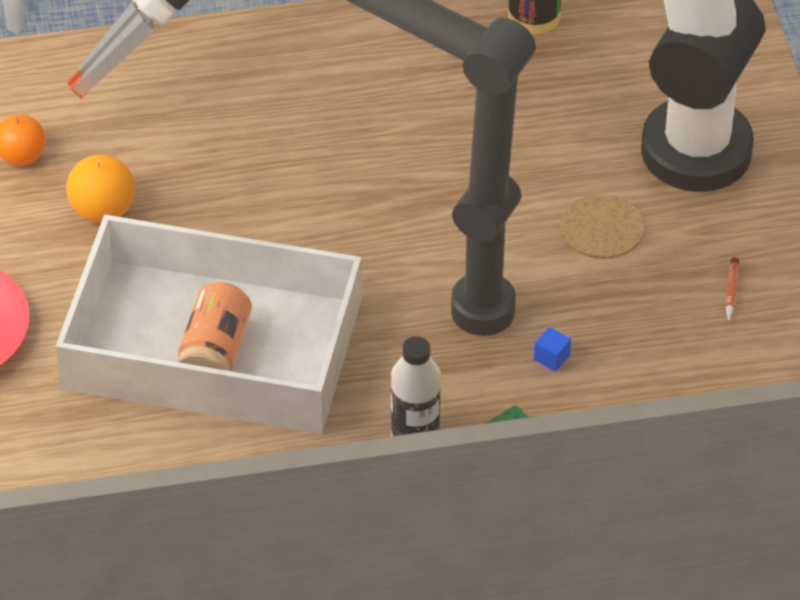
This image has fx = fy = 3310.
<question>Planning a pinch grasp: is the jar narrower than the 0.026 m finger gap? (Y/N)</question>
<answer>N</answer>
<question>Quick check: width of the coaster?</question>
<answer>0.10 m</answer>
